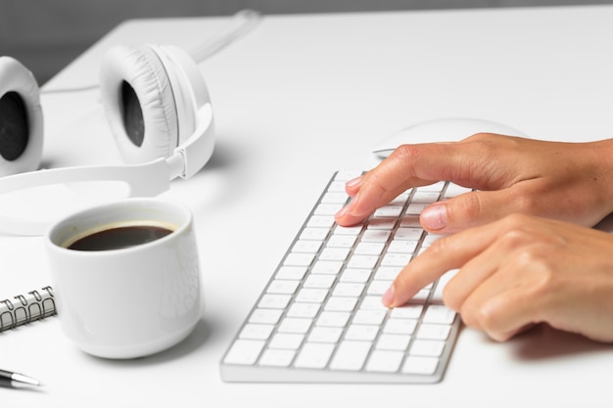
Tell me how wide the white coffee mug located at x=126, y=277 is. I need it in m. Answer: 0.078 m
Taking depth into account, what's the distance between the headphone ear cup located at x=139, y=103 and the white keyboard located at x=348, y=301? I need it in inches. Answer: 12.2 in
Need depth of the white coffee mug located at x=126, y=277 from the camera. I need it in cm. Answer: 75.0 cm
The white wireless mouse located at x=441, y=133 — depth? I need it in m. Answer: 1.010 m
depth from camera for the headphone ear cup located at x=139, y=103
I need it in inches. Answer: 41.1 in
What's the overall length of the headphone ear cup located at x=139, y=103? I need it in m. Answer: 0.083 m
